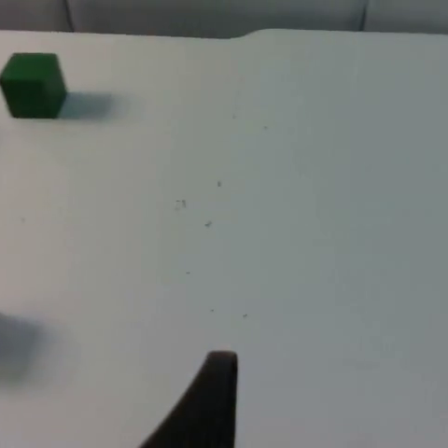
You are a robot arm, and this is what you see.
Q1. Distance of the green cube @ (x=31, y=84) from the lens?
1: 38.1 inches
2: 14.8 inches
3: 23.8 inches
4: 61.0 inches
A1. 3

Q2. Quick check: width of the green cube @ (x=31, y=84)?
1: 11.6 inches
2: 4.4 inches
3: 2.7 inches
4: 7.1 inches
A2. 3

